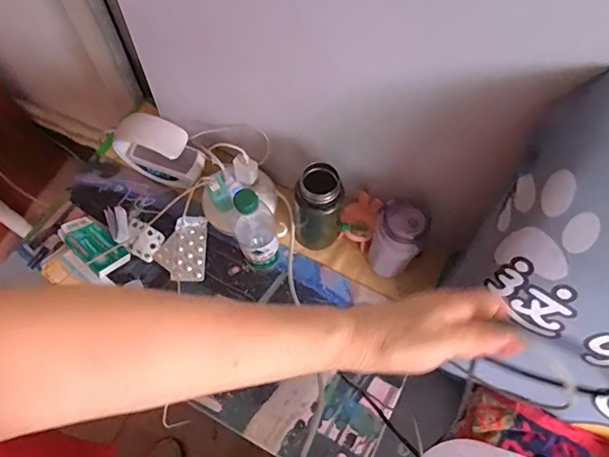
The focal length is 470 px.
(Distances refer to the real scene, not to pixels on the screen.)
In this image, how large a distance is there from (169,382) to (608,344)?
18.26 inches

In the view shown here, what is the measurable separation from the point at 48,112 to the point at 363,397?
4.098ft

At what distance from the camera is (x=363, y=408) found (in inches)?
28.84

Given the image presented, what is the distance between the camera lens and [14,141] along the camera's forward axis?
1.48 m

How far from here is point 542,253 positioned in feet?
1.53

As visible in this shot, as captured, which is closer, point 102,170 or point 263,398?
point 263,398

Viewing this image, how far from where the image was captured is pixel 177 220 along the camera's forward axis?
82.9cm

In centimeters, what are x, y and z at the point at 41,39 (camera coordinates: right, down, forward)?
(-71.5, -51.2, 126.8)

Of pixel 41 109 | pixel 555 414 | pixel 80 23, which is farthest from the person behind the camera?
pixel 41 109

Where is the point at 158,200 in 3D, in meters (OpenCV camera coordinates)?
(-0.274, -0.053, 0.878)

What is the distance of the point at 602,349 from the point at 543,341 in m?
0.06

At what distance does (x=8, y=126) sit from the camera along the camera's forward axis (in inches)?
56.46

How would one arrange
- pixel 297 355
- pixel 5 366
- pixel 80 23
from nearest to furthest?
pixel 5 366 < pixel 297 355 < pixel 80 23

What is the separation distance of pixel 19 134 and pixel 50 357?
149.8 cm

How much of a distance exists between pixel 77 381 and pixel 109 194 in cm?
69.1

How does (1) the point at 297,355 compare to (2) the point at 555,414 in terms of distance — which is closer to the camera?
(1) the point at 297,355

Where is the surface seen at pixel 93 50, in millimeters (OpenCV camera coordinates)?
(-584, -495, 1298)

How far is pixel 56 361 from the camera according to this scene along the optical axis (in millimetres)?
241

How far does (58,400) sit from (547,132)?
47.4 centimetres

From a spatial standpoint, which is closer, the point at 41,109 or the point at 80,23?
the point at 80,23

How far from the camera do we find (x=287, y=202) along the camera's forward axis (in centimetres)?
80.5

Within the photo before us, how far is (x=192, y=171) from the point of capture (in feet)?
2.69

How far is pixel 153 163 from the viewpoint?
0.83 metres
